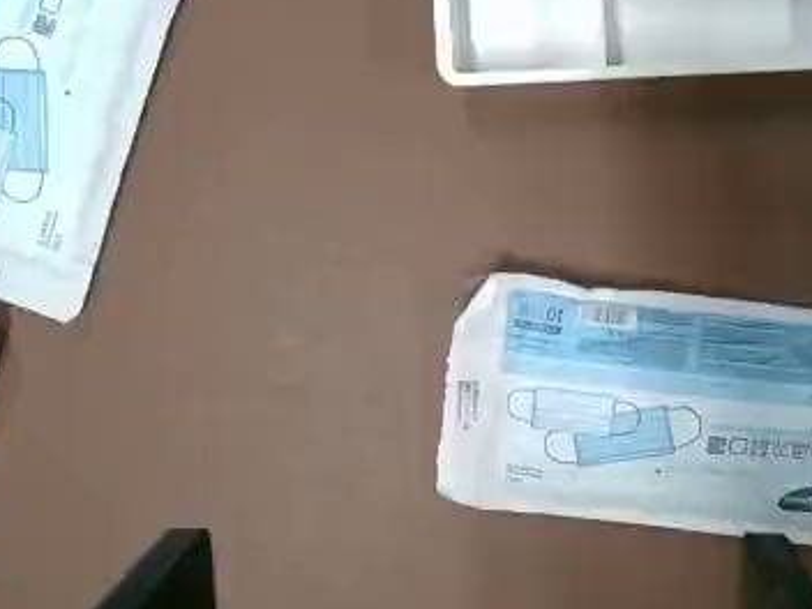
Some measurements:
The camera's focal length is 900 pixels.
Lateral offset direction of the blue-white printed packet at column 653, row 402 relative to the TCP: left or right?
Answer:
right
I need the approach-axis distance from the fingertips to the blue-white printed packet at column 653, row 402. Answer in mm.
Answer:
354 millimeters
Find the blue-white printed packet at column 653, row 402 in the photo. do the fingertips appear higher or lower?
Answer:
lower
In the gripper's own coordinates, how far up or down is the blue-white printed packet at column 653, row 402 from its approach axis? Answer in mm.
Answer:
down by 79 millimeters
